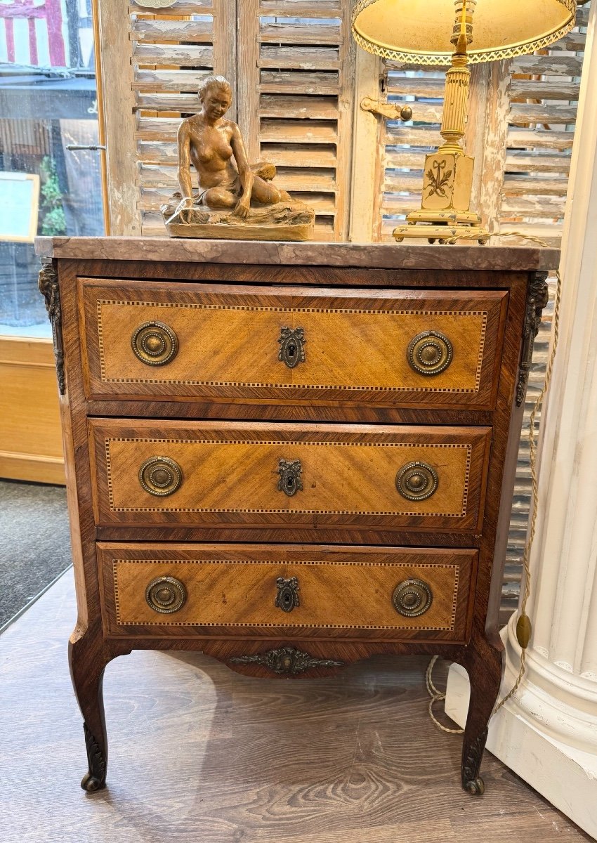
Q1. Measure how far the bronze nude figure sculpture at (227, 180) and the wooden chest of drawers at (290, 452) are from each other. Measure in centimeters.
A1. I get 42.5 centimeters.

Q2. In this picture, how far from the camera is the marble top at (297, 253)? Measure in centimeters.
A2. 96.0 centimeters, roughly.

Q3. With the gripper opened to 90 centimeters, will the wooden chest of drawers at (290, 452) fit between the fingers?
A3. yes

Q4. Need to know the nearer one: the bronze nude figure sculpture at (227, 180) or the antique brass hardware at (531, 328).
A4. The antique brass hardware is nearer.

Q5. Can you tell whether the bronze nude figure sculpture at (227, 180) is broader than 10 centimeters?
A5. yes

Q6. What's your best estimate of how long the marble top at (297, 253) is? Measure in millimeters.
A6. That's around 624 millimeters.

